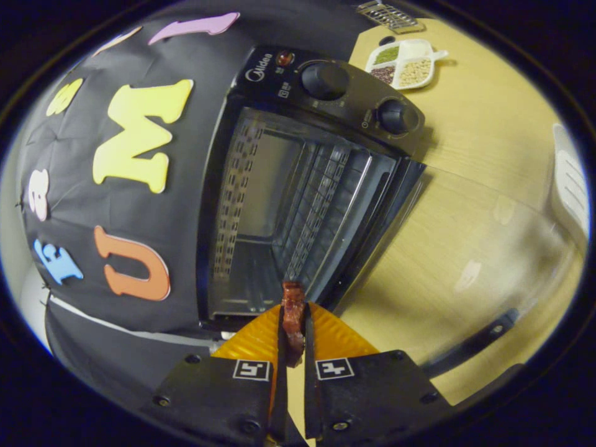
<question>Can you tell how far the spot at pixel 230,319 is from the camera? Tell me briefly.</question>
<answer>From the lens, the spot at pixel 230,319 is about 8.6 inches away.</answer>
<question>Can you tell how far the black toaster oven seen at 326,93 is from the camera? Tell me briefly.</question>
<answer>From the lens, the black toaster oven seen at 326,93 is about 4.3 inches away.</answer>
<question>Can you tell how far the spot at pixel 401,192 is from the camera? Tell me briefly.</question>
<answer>From the lens, the spot at pixel 401,192 is about 7.1 inches away.</answer>
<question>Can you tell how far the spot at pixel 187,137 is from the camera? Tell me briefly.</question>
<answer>From the lens, the spot at pixel 187,137 is about 16.0 inches away.</answer>
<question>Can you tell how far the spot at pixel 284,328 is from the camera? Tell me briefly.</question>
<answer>From the lens, the spot at pixel 284,328 is about 4.0 inches away.</answer>
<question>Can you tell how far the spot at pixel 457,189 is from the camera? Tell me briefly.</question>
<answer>From the lens, the spot at pixel 457,189 is about 5.7 inches away.</answer>
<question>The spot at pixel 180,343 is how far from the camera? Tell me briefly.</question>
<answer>The z-distance from the camera to the spot at pixel 180,343 is 23.2 inches.</answer>
